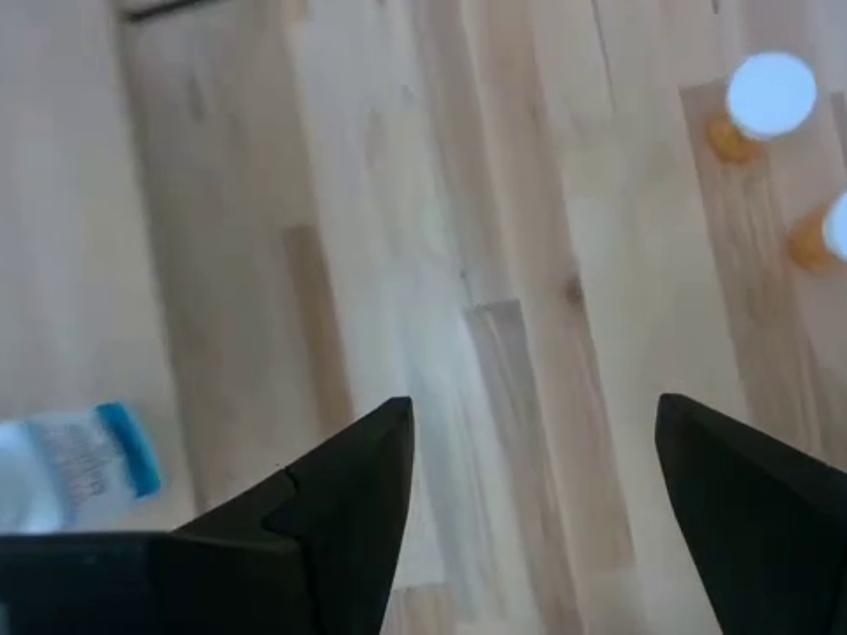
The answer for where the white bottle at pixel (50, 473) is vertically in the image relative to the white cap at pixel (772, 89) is down.
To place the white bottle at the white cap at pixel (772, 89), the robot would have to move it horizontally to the right in the image.
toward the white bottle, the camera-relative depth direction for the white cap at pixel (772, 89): closer
